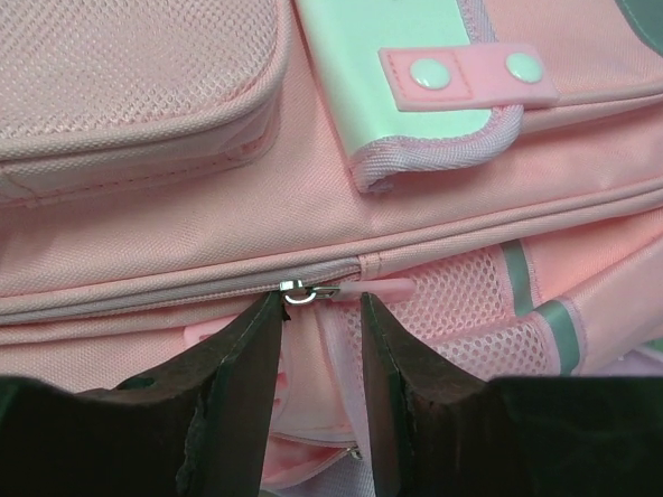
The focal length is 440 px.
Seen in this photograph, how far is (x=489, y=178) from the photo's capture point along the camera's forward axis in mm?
152

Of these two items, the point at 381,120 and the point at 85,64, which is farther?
the point at 381,120

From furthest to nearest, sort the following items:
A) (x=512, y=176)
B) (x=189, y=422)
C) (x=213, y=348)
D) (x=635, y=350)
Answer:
(x=635, y=350)
(x=512, y=176)
(x=213, y=348)
(x=189, y=422)

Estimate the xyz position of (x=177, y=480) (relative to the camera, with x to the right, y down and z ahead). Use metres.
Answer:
(-0.022, 0.033, 0.062)

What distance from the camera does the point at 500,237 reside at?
153mm

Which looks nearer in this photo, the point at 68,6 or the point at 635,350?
the point at 68,6

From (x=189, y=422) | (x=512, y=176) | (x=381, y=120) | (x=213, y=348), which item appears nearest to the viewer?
(x=189, y=422)

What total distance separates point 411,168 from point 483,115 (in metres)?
0.034

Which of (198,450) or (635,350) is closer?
(198,450)

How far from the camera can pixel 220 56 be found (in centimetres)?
11.2

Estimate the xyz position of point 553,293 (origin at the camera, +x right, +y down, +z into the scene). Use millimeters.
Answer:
(88, 18, 172)

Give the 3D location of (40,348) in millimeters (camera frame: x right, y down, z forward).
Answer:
(-85, 29, 128)

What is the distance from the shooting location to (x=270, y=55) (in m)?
0.116

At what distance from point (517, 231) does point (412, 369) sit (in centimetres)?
9.2

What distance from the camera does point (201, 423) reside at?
6.6 cm

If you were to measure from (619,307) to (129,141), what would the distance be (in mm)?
177

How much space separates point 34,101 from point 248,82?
49 mm

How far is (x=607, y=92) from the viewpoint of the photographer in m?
0.159

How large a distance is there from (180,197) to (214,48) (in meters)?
0.042

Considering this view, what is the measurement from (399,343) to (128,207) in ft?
0.273

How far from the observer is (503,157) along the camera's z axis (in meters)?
0.155

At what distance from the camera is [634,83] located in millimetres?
163

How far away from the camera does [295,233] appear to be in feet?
0.439
